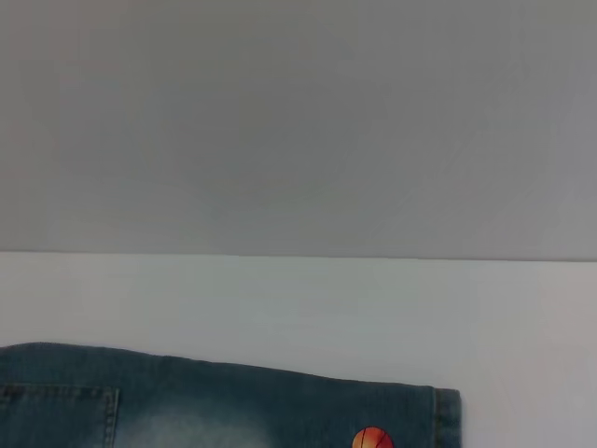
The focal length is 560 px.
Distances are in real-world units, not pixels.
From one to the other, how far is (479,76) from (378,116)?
78mm

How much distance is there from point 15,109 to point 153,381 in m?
0.264

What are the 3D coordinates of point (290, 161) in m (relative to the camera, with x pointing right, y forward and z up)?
(-0.012, 0.483, 0.054)

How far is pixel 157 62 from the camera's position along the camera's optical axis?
441 millimetres

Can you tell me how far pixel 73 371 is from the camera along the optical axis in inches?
17.72

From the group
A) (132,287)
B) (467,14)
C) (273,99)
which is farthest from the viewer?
(132,287)

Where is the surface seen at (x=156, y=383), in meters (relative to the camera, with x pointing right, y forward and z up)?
(-0.112, 0.429, -0.119)

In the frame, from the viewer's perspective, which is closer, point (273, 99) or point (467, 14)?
point (467, 14)

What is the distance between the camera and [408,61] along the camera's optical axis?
1.293ft

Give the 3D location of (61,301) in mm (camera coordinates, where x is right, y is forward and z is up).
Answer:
(-244, 570, -77)

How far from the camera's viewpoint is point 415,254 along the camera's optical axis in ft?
1.712

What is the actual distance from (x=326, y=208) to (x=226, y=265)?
0.130 m

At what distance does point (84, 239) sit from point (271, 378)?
0.293m

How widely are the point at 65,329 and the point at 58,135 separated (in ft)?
0.592

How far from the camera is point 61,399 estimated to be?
43.0cm

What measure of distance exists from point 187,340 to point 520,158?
0.314 m

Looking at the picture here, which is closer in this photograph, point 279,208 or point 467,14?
point 467,14

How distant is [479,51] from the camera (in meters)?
0.379

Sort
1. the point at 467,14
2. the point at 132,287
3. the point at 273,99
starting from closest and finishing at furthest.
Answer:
the point at 467,14 < the point at 273,99 < the point at 132,287

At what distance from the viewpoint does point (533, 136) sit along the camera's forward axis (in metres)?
0.416

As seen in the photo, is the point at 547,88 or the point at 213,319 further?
the point at 213,319

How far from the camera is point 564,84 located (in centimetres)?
38.3

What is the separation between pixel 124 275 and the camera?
0.586 meters
